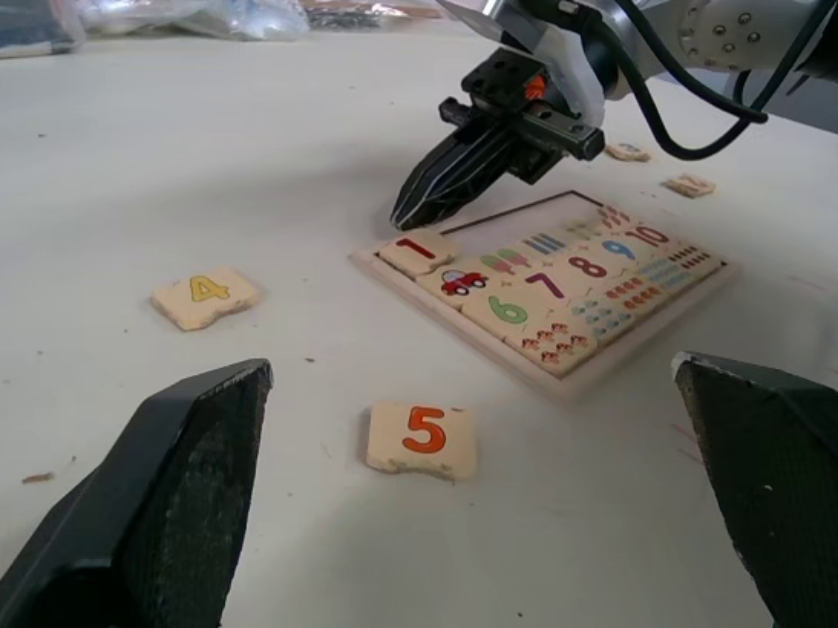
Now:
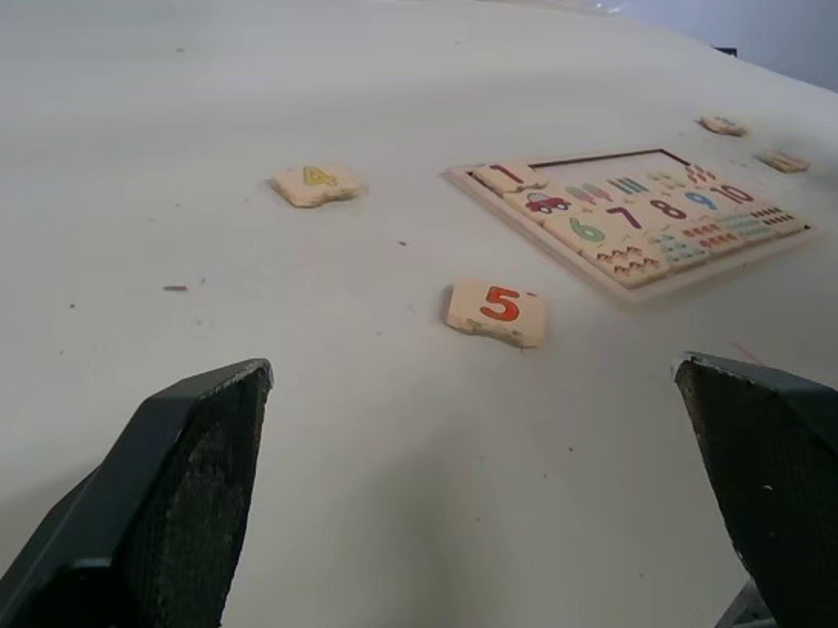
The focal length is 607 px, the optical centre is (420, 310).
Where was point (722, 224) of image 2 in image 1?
[643, 276]
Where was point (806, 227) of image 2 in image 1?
[723, 264]
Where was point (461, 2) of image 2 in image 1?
[356, 37]
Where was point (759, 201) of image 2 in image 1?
[674, 240]
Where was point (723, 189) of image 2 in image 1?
[638, 231]
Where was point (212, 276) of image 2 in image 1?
[84, 452]
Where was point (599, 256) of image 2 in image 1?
[525, 342]
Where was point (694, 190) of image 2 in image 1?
[611, 238]
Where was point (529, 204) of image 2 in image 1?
[444, 286]
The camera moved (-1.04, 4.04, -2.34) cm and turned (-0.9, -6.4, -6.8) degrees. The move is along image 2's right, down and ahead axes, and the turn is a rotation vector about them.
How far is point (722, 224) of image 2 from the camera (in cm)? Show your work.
Match in image 1: (643, 276)
Lens distortion: small
With the camera's turn undone = (643, 276) rotated by (0.9, 6.4, 6.8) degrees = (727, 297)
Parallax in y = 297 - 224 = 73 px
Pixels from centre = 297 - 310 = -13 px
Depth = (focal length * move down - pixels from centre * move ahead) / parallax = (607 * 4.04 - (-13) * (-2.34)) / 73 = (2452.28 - 30.42) / 73 = 2421.86 / 73 = 33.2 cm
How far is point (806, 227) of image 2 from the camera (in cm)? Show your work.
Match in image 1: (723, 264)
Lens distortion: small
With the camera's turn undone = (723, 264) rotated by (0.9, 6.4, 6.8) degrees = (818, 294)
Parallax in y = 294 - 227 = 67 px
Pixels from centre = 294 - 310 = -16 px
Depth = (focal length * move down - pixels from centre * move ahead) / parallax = (607 * 4.04 - (-16) * (-2.34)) / 67 = (2452.28 - 37.44) / 67 = 2414.84 / 67 = 36.0 cm
